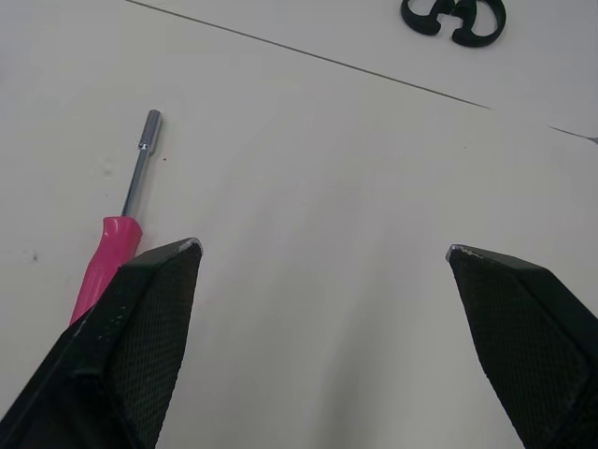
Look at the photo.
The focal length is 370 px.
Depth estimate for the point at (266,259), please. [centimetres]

20.6 centimetres.

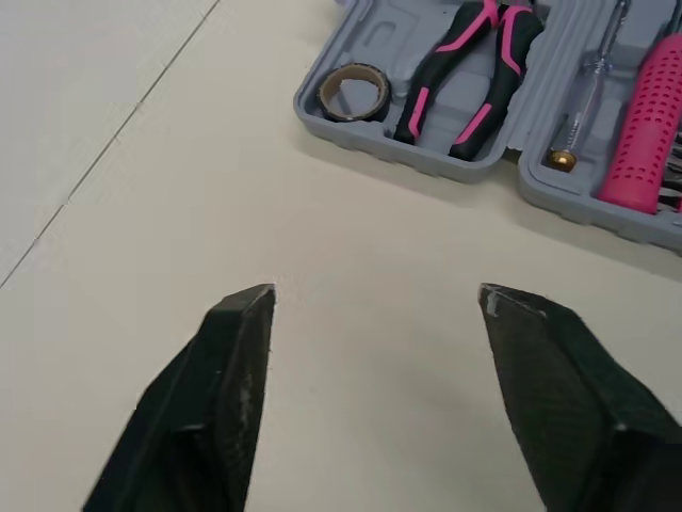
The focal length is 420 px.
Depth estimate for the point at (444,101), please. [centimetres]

23.2 centimetres.

